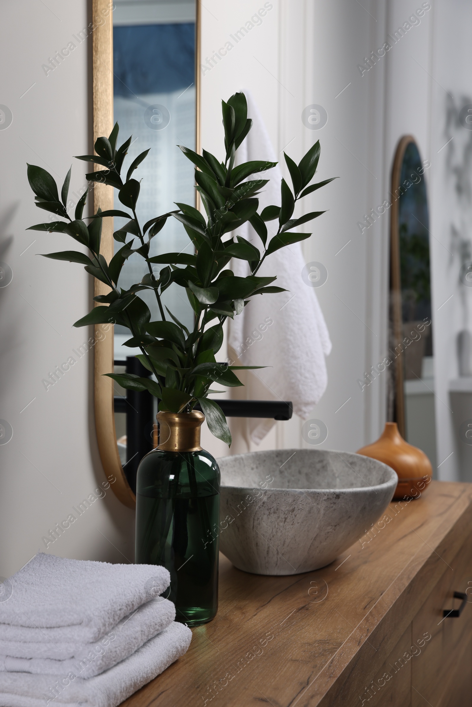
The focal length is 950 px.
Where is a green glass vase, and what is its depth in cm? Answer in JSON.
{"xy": [182, 514], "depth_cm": 120.5}
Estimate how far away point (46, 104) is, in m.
1.237
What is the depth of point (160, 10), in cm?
144.6
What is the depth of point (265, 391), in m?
1.781
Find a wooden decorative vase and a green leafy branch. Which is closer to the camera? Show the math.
Wooden decorative vase: at (401, 461), depth ≈ 177.1 cm
Green leafy branch: at (189, 271), depth ≈ 122.5 cm
Compare the depths: 122.5 < 177.1
Closer to the camera: green leafy branch
